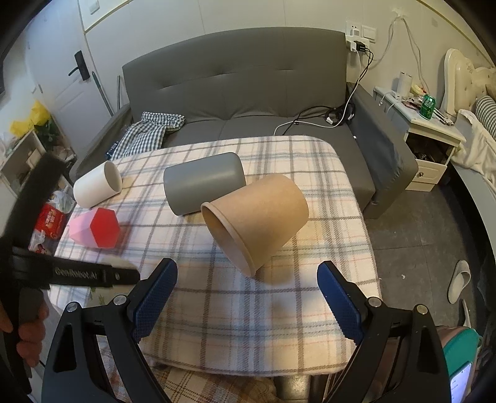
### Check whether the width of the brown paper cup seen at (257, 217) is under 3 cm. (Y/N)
N

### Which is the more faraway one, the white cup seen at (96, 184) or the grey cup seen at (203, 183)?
white cup

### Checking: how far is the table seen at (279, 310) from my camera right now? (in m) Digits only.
0.178

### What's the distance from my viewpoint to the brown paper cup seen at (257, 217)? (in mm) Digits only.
163

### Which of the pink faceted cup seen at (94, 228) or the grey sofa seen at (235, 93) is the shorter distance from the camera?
pink faceted cup

